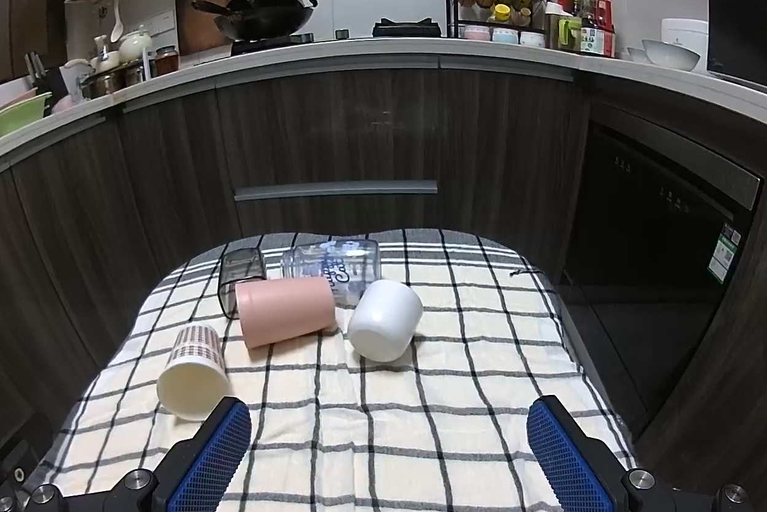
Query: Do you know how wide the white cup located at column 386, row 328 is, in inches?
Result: 2.5in
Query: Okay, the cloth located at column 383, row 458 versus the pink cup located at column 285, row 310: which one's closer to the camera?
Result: the cloth
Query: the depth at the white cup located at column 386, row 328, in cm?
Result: 35.7cm
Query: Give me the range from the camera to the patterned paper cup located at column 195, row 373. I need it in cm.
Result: 30.3cm
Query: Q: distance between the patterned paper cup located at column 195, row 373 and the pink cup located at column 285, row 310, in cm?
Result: 12.0cm
